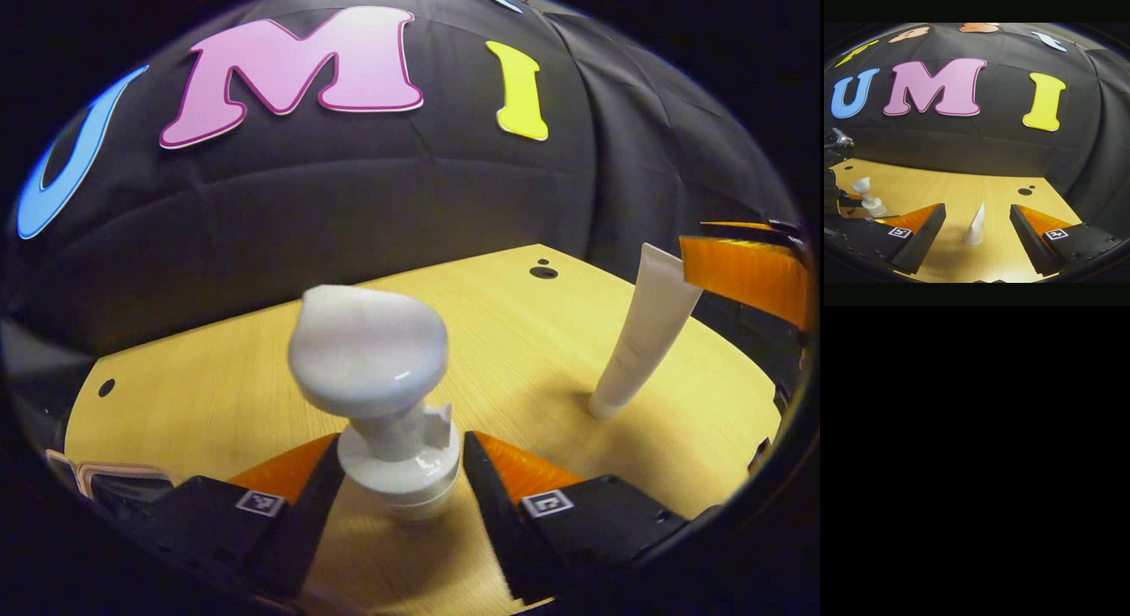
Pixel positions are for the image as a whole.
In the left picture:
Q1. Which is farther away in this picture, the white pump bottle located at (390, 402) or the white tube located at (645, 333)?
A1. The white tube

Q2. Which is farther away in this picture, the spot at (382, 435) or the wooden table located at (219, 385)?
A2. The wooden table located at (219, 385)

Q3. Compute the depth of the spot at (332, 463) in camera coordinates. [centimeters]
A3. 10.4 centimeters

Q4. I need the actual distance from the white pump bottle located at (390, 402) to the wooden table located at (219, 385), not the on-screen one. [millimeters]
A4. 320 millimeters

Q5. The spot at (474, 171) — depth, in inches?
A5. 16.2 inches

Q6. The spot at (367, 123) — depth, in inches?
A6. 11.8 inches

